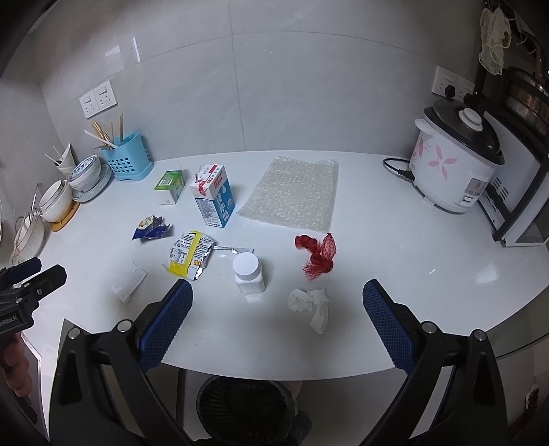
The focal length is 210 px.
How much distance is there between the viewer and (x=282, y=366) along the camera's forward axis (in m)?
0.25

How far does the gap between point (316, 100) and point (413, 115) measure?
0.925ft

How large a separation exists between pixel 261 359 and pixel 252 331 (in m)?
0.04

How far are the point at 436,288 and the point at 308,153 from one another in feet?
1.52

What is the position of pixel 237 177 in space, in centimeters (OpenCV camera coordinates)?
(-10.4, -11.5, 50.9)

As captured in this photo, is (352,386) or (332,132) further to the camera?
(352,386)

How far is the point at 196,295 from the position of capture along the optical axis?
32.0 centimetres

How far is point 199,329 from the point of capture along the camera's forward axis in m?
0.28

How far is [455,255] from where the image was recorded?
0.34m

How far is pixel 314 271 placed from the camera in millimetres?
340

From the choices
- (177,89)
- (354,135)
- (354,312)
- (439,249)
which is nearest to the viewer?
(354,312)

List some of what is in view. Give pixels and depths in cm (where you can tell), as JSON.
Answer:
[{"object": "rice cooker", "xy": [453, 165], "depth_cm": 32.3}, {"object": "white bottle", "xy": [248, 273], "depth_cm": 27.6}, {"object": "blue milk carton", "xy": [214, 196], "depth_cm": 35.6}, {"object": "black bin", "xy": [245, 405]}, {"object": "crumpled tissue", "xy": [318, 303], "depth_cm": 27.9}, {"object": "appliance rack", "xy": [529, 194]}]

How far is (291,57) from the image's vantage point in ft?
1.20

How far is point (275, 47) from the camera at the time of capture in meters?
0.35

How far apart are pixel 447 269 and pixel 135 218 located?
2.350 ft

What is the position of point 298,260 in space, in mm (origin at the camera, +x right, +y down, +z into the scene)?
(32, 63, 359)

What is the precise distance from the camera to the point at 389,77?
0.38 meters

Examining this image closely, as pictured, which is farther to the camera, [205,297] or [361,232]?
[361,232]
